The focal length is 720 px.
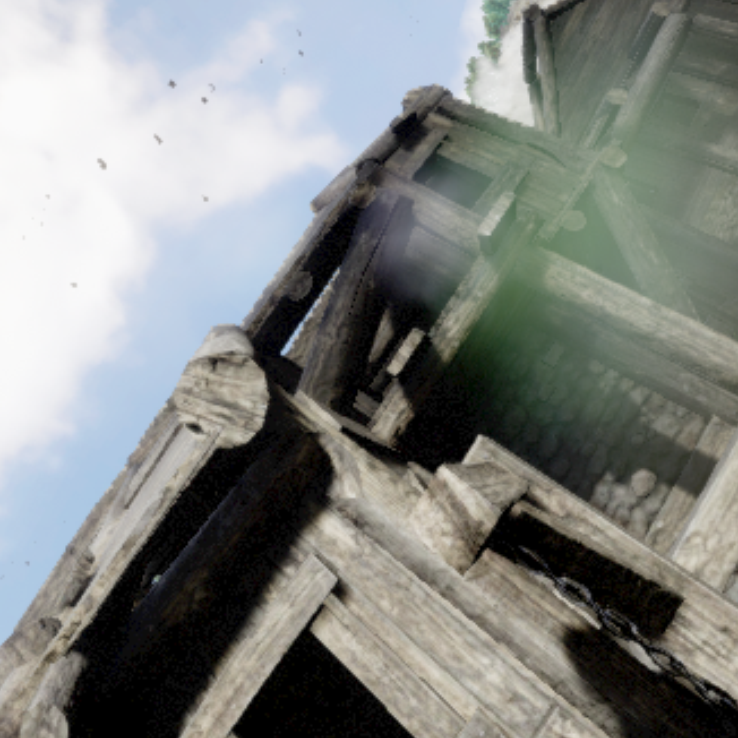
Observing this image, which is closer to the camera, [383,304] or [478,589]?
[478,589]

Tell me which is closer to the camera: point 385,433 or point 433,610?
point 433,610

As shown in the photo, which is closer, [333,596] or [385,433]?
[333,596]

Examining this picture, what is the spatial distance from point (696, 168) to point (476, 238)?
1210 cm

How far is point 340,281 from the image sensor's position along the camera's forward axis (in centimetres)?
752

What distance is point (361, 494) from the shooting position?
461 centimetres

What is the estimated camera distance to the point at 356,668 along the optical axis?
4490 mm

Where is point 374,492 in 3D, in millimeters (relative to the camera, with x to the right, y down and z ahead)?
(26, 700, 4610)

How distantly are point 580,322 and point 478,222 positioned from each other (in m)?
2.42

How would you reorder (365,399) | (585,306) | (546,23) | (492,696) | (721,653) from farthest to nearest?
(546,23), (365,399), (585,306), (492,696), (721,653)

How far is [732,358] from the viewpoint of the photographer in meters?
6.59

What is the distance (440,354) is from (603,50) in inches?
570

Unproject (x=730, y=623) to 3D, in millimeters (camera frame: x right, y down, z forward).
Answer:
(1308, 885, 2944)

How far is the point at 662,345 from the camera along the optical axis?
6829 millimetres

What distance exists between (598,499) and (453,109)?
550cm

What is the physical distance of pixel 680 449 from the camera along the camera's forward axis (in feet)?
28.5

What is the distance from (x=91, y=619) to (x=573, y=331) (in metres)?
6.59

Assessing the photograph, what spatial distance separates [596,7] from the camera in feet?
58.8

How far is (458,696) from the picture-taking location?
4.36 meters

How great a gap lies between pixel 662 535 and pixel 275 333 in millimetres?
5187

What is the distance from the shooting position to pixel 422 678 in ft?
14.5

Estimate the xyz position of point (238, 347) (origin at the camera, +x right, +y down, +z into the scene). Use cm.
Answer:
(-84, -17, 469)

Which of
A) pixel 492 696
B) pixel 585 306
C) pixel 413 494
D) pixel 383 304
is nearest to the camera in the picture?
pixel 492 696
